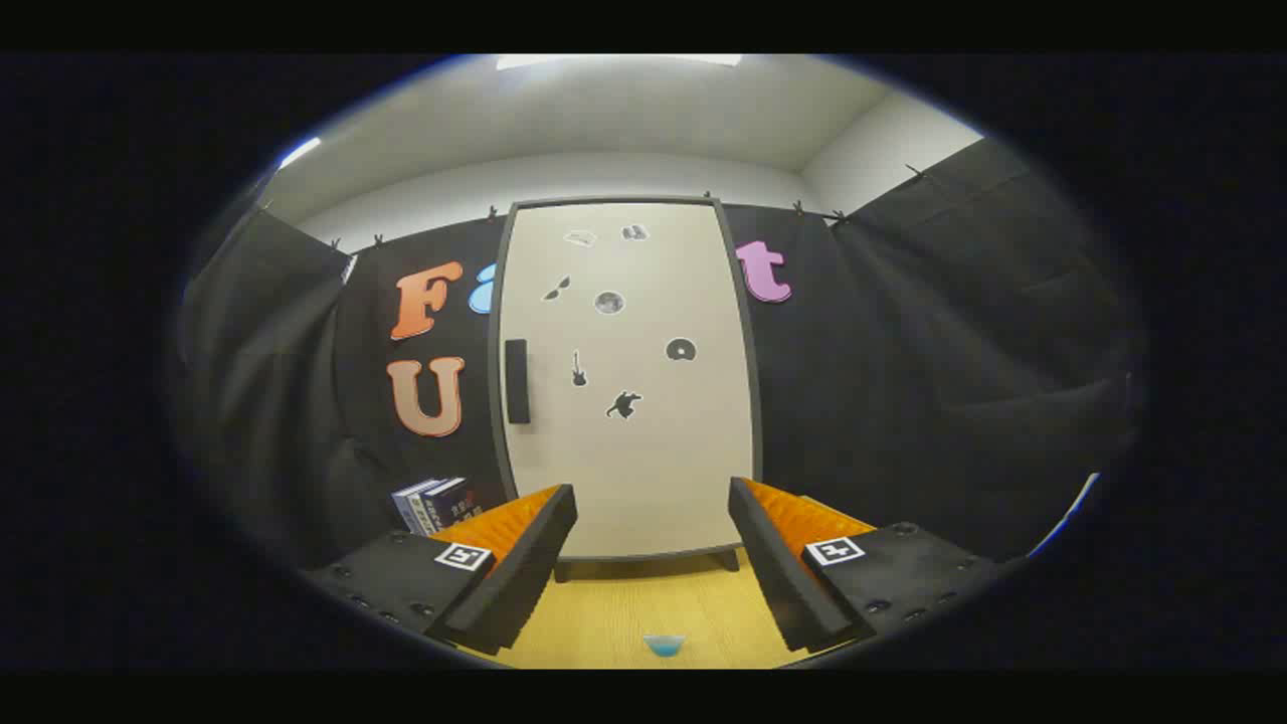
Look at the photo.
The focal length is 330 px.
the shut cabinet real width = 15.4 inches
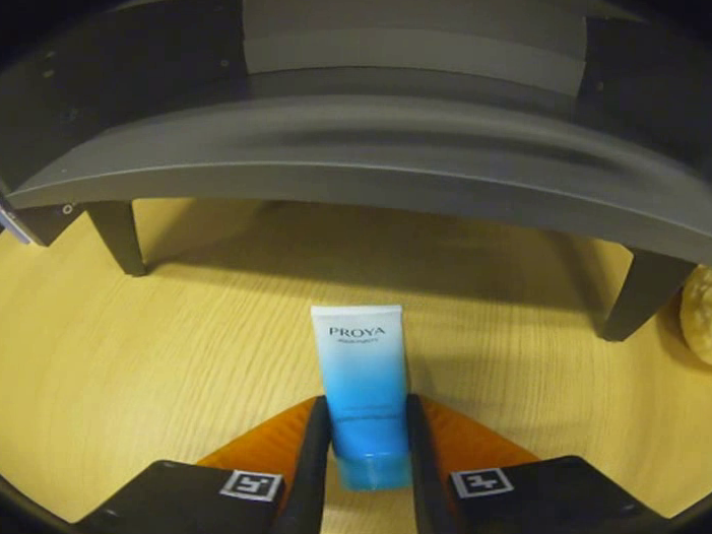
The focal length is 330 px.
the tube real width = 1.3 inches
